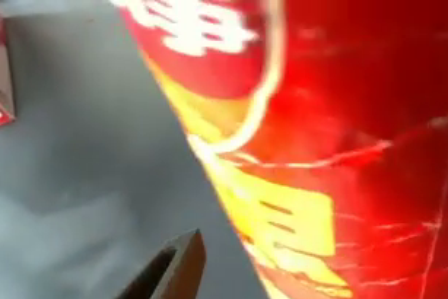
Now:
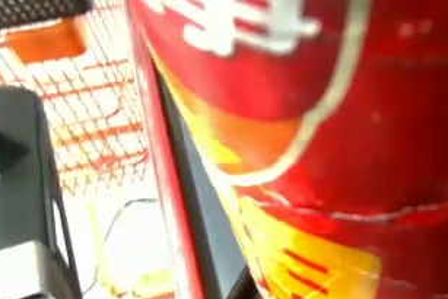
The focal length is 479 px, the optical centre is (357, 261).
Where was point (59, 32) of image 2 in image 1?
out of view
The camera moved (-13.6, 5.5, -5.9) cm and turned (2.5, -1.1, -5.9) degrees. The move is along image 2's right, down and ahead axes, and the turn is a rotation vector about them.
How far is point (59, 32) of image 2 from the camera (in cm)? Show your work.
Same point in image 1: out of view, so can't triangulate
Depth ≈ 56.8 cm
